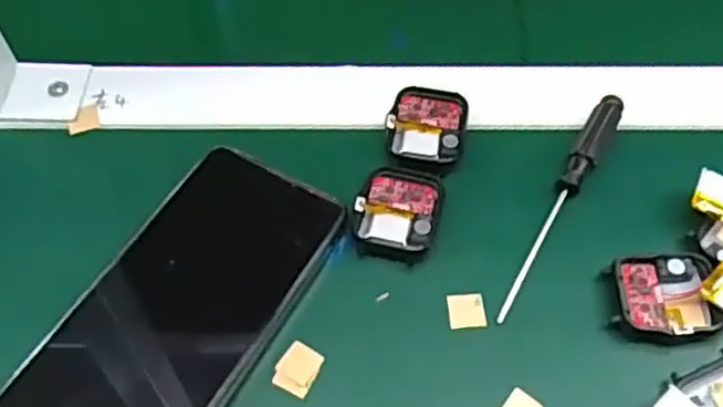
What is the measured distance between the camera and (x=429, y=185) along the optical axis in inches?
13.84

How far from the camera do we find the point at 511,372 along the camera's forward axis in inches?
12.22

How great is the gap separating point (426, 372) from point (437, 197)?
0.082m

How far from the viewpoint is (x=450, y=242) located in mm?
340

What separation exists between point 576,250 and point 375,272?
0.300 feet

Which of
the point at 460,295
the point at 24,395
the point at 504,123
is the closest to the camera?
the point at 24,395

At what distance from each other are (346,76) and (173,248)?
40.2cm

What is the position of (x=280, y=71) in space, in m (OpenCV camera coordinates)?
(-0.044, -0.071, 0.401)

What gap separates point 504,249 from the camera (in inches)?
13.34

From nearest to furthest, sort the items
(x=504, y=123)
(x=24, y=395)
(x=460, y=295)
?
(x=24, y=395) → (x=460, y=295) → (x=504, y=123)

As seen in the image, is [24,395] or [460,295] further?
[460,295]

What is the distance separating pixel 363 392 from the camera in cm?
30.6

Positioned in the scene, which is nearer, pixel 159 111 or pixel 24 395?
pixel 24 395

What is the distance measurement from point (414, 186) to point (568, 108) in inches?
3.57

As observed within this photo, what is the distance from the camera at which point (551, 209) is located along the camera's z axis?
1.140ft

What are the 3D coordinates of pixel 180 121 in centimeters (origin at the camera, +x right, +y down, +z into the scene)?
(-9.2, -4.2, 38.1)

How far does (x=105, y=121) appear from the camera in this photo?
0.384 meters

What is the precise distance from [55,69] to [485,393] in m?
0.278

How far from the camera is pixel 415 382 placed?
0.308m

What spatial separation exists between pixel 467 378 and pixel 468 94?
0.145 meters

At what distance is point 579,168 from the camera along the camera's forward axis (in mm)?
350

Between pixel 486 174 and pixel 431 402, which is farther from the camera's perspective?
pixel 486 174

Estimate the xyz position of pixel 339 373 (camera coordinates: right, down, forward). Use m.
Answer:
(-0.009, 0.071, 0.311)
